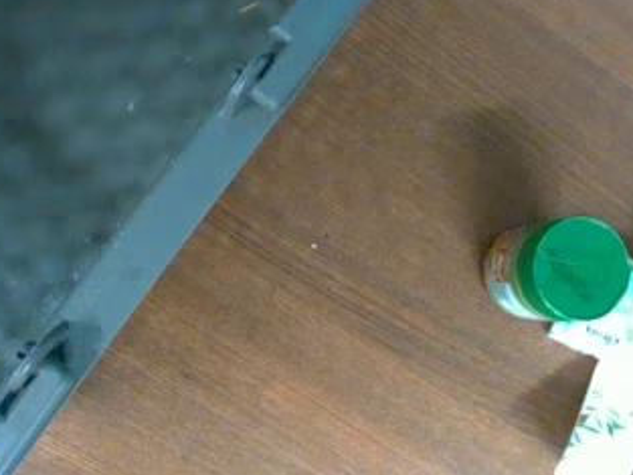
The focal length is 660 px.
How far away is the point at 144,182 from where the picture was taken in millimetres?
453

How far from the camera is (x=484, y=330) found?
1.574ft

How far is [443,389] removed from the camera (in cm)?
47.2

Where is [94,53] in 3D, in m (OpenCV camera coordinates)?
(-0.152, -0.126, 0.456)

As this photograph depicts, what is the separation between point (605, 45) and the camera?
0.513 meters

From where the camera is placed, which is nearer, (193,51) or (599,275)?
(599,275)

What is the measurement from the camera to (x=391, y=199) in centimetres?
47.9

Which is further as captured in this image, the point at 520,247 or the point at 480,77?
the point at 480,77

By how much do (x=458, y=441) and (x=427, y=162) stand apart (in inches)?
8.07

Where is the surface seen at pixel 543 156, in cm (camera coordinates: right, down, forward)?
(17.3, -6.1, 49.8)

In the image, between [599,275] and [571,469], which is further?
[571,469]

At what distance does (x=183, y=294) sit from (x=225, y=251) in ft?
0.135

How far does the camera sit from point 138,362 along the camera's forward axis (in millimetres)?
445

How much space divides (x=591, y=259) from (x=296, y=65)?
0.884 ft

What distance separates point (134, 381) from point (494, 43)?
1.182ft

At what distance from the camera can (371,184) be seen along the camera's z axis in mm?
478

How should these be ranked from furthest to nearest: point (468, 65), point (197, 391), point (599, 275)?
1. point (468, 65)
2. point (197, 391)
3. point (599, 275)

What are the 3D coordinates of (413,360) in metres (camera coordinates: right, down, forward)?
(0.070, 0.089, 0.471)

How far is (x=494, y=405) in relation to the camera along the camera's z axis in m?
0.476

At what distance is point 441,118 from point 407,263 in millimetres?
112

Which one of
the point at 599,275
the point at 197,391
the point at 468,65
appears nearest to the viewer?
the point at 599,275

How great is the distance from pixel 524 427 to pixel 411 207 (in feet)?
0.602

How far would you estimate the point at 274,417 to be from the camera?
1.490 ft
